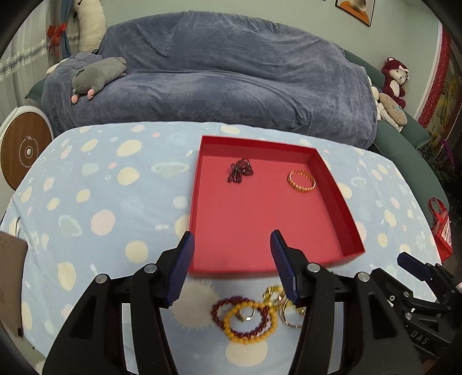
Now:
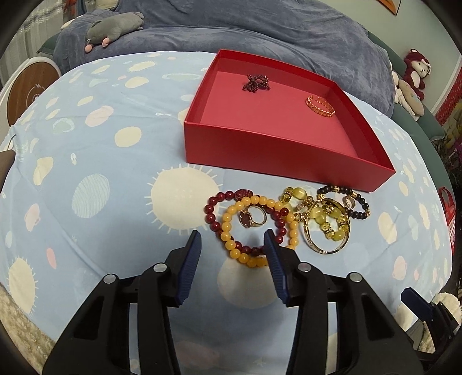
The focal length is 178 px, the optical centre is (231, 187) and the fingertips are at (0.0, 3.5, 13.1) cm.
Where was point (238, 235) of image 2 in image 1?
[235, 327]
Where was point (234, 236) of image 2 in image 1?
[233, 328]
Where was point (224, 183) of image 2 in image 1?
[221, 292]
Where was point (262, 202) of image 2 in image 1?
[250, 305]
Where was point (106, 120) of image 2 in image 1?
[112, 230]
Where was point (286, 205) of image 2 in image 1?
[267, 303]
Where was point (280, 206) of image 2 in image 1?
[263, 305]
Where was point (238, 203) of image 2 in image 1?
[233, 308]
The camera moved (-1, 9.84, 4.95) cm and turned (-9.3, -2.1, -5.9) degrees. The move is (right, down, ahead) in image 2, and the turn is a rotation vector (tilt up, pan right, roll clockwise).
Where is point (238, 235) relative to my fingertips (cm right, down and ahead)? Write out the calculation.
In image 1: (235, 327)
Lens distortion: too large to triangulate
Depth ≈ 13.7 cm
Right of the camera = (x − centre x) × depth ÷ focal length = (238 − 231) × 13.7 ÷ 178 = 0.5 cm
Down from the camera = (y − centre y) × depth ÷ focal length = (235 − 187) × 13.7 ÷ 178 = 3.7 cm
Offset = (right, down, depth) − fingertips = (0.5, 3.7, 13.7) − (0.0, 3.5, 13.1) = (0.5, 0.2, 0.6) cm
If I closed now, would that point be between the fingertips? maybe
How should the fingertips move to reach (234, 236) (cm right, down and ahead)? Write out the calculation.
In image 1: (233, 328)
Lens distortion: too large to triangulate
Depth ≈ 13.7 cm
Right of the camera = (x − centre x) × depth ÷ focal length = (234 − 231) × 13.7 ÷ 178 = 0.2 cm
Down from the camera = (y − centre y) × depth ÷ focal length = (236 − 187) × 13.7 ÷ 178 = 3.8 cm
Offset = (right, down, depth) − fingertips = (0.2, 3.8, 13.7) − (0.0, 3.5, 13.1) = (0.2, 0.3, 0.6) cm
If I closed now, would that point be between the fingertips? maybe
